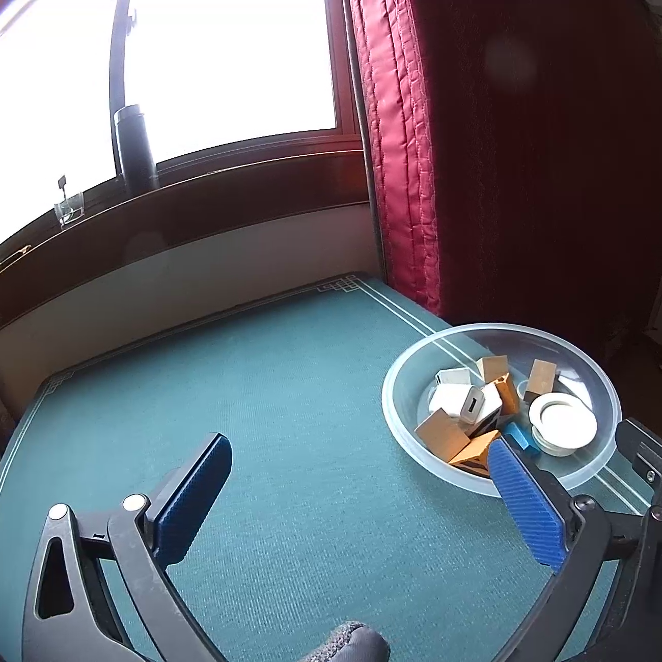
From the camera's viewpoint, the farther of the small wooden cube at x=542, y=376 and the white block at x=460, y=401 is the small wooden cube.
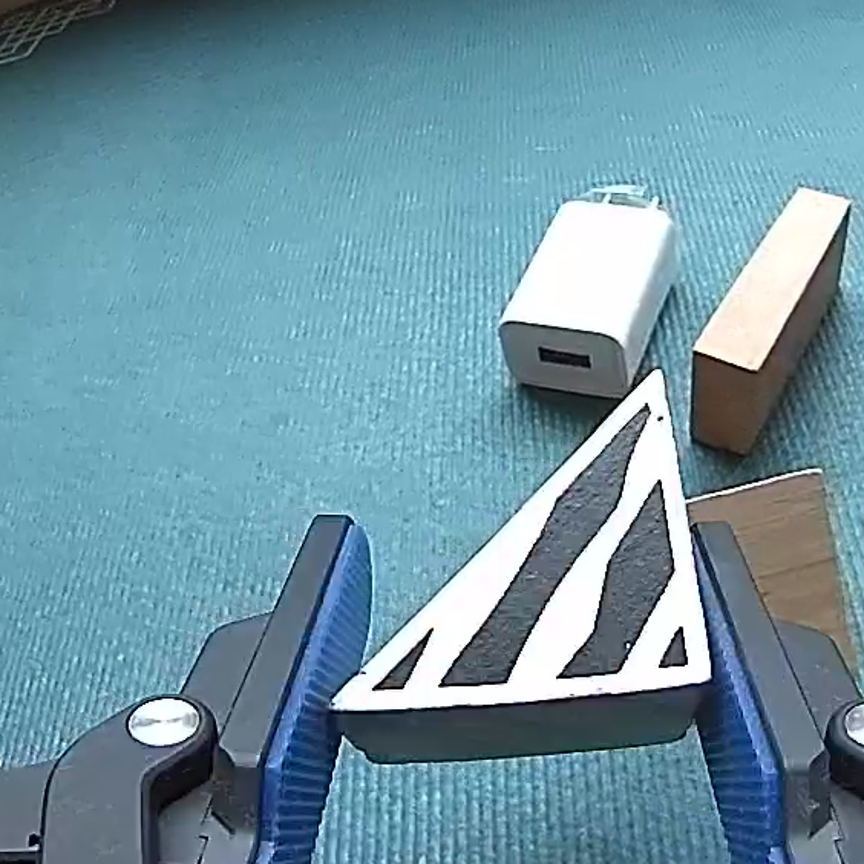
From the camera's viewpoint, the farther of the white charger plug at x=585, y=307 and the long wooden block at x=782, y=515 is the white charger plug.
